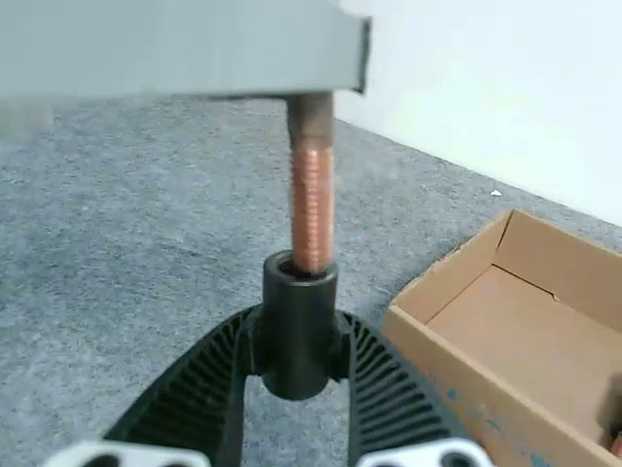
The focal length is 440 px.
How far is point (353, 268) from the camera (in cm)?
33.5
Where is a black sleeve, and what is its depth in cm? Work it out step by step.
Location: (296, 322)
Opposite edges: (255, 318), (341, 335)
Apparent size = sqrt((341 - 255)**2 + (335 - 318)**2) = 88 px
Actual size ~ 2.3 cm
Depth = focal length * actual size / apparent size = 440 * 2.3 / 88 = 11.5 cm
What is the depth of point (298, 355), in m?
0.11
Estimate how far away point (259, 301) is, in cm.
29.8
